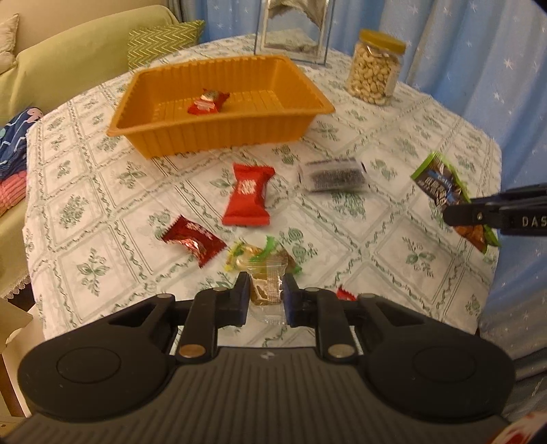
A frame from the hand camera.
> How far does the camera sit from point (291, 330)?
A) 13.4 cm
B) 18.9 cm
B
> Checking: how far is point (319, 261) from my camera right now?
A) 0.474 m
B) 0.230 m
B
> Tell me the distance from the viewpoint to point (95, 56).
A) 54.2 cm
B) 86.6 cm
B
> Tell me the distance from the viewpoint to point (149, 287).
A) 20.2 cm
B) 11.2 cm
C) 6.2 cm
A
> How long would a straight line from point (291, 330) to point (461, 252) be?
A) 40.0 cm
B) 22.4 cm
B
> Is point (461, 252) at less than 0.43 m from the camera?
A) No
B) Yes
B
